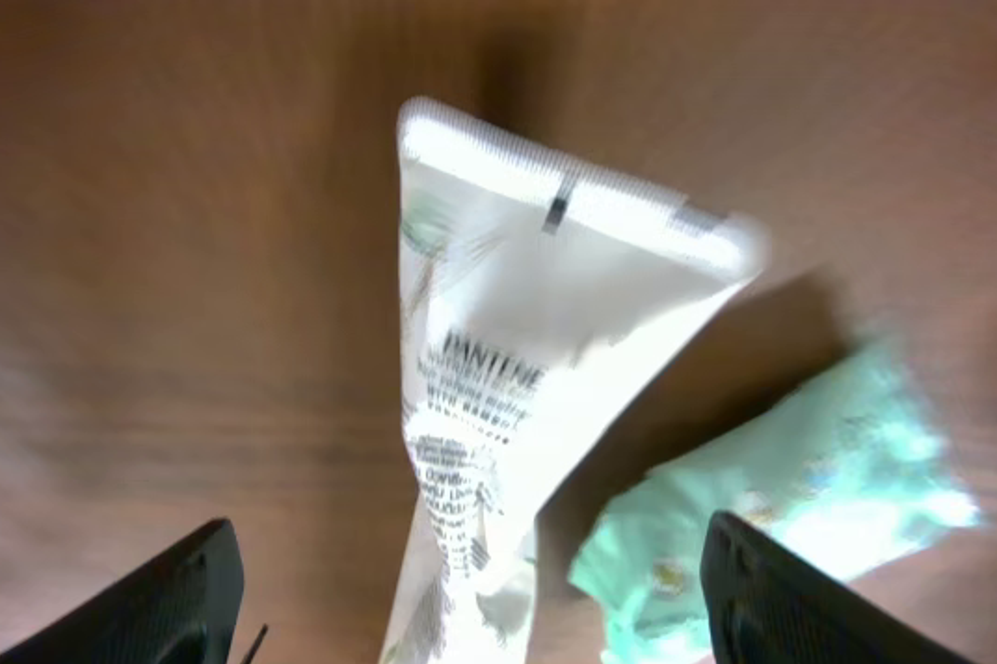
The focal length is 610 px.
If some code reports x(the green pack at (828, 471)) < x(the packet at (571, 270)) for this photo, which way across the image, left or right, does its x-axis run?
Left.

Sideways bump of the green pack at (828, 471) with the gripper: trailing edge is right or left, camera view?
Left.

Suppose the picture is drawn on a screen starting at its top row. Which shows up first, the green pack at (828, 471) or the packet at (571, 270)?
The packet.

